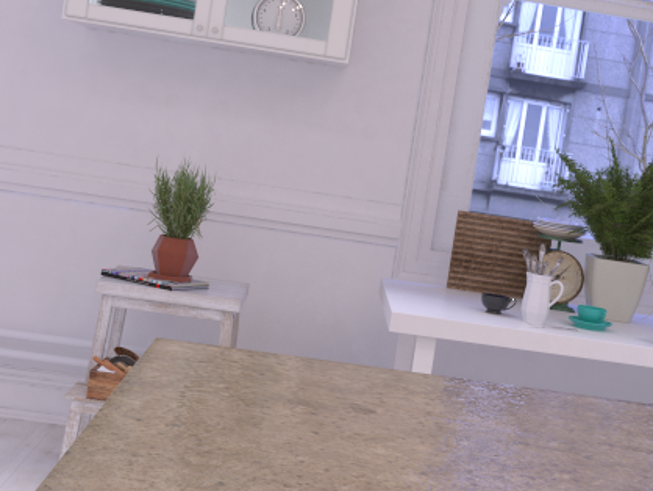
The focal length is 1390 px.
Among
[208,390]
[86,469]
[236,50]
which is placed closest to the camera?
[86,469]

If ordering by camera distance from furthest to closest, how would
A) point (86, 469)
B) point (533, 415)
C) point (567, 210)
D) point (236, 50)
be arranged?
point (567, 210)
point (236, 50)
point (533, 415)
point (86, 469)

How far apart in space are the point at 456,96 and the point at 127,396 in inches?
137

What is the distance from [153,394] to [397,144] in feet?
11.1

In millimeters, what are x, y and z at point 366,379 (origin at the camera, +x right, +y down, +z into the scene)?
(38, 123, 1293)

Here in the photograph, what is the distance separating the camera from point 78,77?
14.5ft

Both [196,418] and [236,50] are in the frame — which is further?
[236,50]

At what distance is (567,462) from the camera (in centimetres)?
106

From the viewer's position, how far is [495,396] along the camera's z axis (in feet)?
4.25

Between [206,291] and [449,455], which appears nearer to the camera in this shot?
[449,455]

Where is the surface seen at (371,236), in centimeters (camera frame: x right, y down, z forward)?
(14, -3, 445)

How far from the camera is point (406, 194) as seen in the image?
4434 millimetres

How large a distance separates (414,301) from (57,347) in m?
1.33

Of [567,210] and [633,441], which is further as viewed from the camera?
[567,210]

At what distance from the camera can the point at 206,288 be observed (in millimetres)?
4039

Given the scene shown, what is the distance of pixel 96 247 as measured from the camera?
176 inches

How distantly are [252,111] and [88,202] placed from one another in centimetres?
59

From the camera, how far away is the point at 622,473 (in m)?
1.05

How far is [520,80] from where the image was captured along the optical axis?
7.73 meters

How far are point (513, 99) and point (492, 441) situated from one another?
6.78m

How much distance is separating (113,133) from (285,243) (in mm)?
638

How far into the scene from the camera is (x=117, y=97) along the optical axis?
14.5 feet

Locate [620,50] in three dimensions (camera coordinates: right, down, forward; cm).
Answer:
(167, -110, 772)
